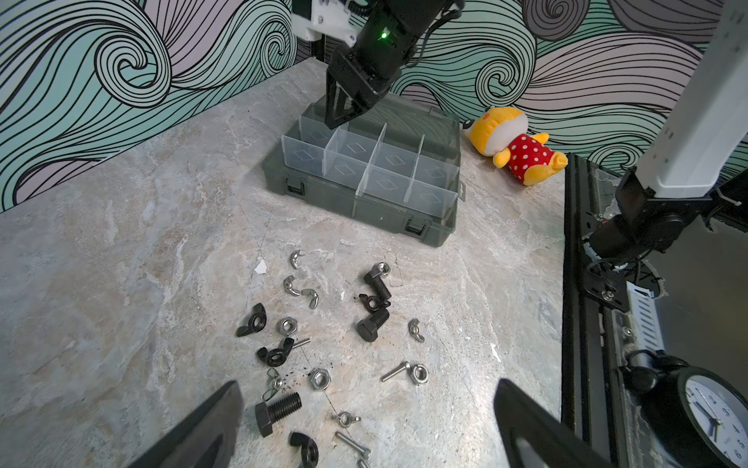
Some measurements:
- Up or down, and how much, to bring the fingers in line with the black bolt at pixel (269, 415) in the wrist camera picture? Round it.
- down 16 cm
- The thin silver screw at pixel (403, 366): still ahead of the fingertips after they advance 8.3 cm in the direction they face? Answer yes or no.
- yes
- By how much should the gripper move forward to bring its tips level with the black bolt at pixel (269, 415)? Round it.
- 9 cm
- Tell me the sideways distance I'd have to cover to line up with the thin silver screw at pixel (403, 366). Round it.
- right 4 cm
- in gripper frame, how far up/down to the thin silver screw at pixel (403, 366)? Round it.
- down 17 cm
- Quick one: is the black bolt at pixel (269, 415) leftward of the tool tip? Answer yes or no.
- yes
